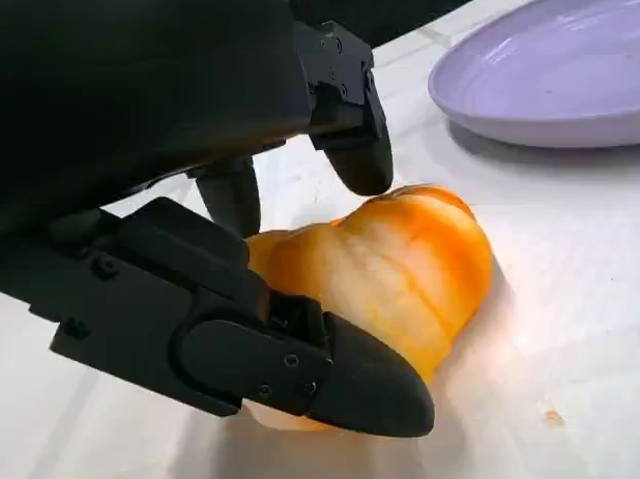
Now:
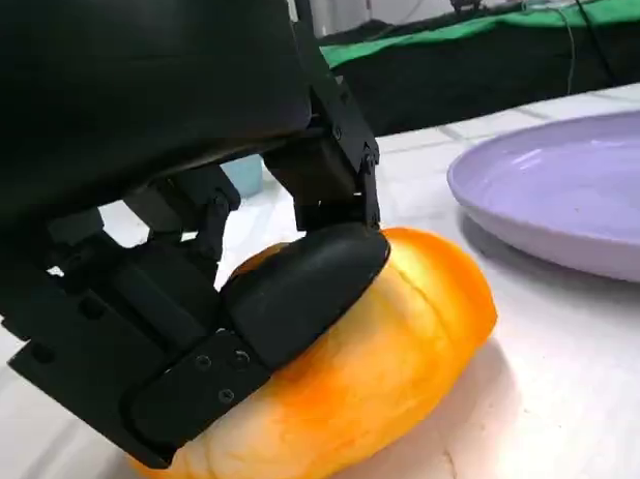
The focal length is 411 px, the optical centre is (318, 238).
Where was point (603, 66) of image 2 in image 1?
out of view
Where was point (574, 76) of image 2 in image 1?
out of view
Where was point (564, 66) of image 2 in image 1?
out of view
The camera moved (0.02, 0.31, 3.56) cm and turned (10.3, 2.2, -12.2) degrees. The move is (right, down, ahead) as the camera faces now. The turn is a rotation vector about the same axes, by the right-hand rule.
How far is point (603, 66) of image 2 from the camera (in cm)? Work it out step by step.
Same point in image 1: out of view, so can't triangulate
Estimated depth: about 68.5 cm
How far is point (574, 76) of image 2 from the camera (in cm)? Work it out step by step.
Same point in image 1: out of view, so can't triangulate
Estimated depth: about 69.6 cm
